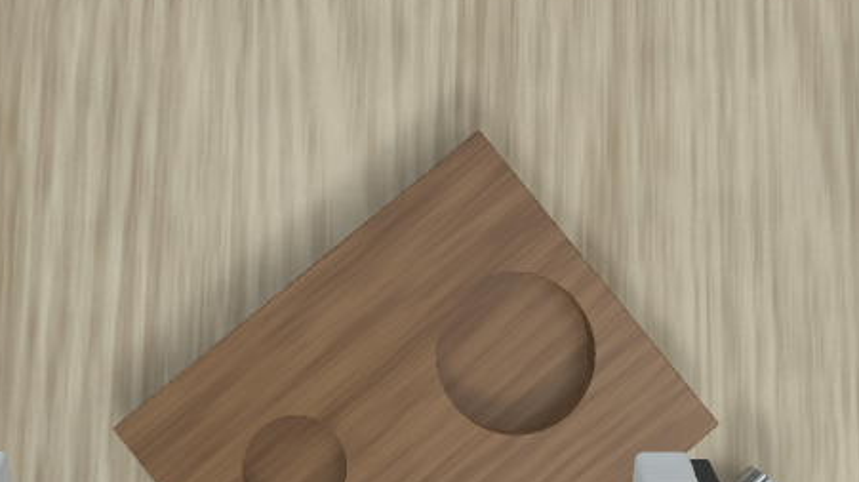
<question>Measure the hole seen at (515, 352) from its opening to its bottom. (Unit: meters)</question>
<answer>0.007</answer>
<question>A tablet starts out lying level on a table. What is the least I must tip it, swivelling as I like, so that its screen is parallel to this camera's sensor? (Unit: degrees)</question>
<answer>6</answer>
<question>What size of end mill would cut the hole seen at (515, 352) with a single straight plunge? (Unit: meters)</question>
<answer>0.039</answer>
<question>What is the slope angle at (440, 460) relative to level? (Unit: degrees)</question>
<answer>0</answer>
